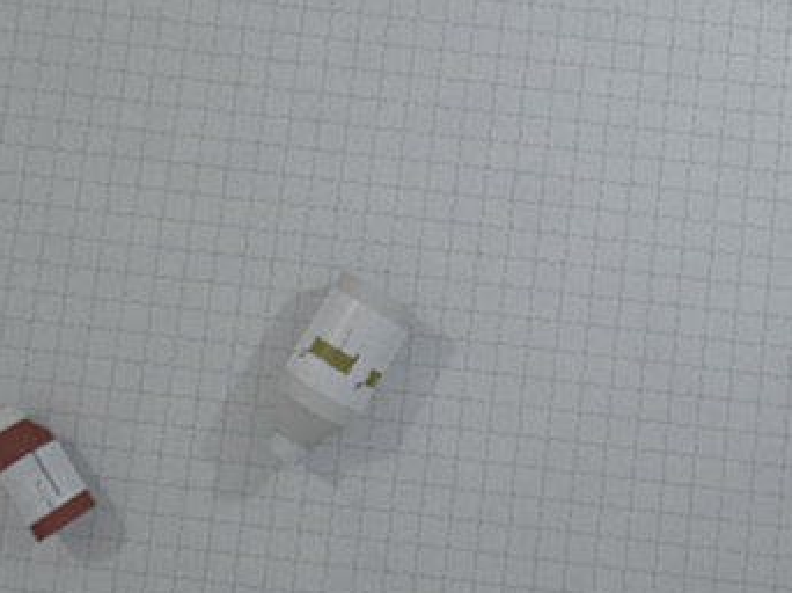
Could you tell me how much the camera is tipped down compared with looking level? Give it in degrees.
88°
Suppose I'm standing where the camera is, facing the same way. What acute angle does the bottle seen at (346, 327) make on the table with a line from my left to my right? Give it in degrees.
59°
